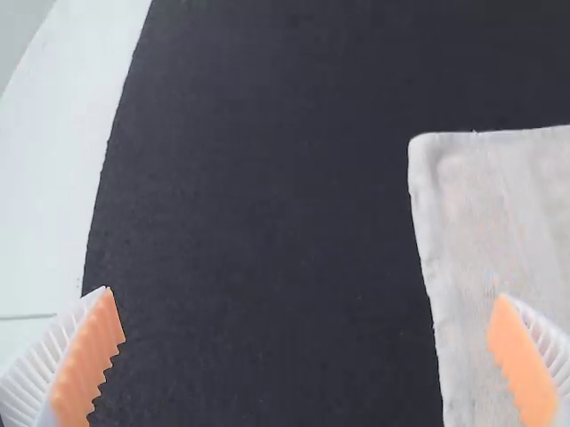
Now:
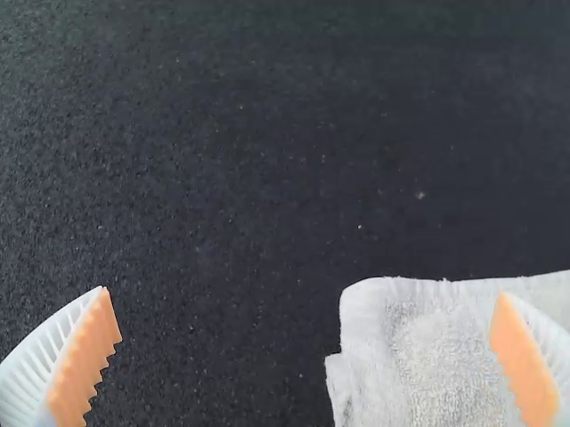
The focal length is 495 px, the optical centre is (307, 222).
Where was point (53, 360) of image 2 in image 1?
on the gripper
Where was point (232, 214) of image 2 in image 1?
[360, 385]
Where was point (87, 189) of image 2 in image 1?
[244, 374]
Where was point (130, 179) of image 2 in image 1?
[278, 365]
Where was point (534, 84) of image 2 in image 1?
out of view
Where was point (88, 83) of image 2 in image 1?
[227, 284]
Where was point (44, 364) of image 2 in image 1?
on the gripper
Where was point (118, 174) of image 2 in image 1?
[268, 362]
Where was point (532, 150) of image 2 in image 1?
out of view
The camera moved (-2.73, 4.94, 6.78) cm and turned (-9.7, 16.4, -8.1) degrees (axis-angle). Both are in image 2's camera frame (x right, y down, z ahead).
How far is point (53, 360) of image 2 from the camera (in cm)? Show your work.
Same point in image 1: it moves with the camera, so can't triangulate
Depth ≈ 9.1 cm
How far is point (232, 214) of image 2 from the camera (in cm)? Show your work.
Same point in image 1: (360, 385)
Lens distortion: too large to triangulate
Depth ≈ 21.7 cm
